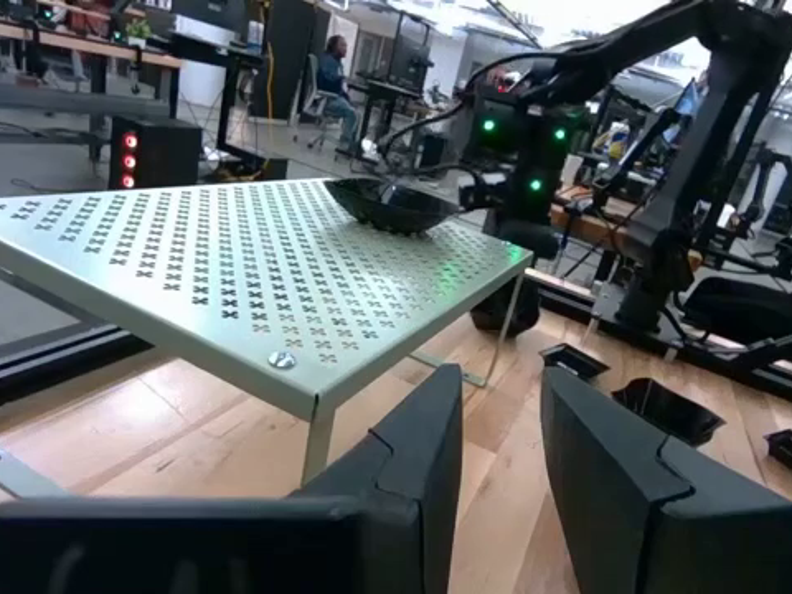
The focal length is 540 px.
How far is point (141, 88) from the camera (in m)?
2.960
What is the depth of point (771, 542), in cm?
4.2
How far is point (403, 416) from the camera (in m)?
0.080
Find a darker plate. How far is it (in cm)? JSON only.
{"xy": [386, 205], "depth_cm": 38.5}
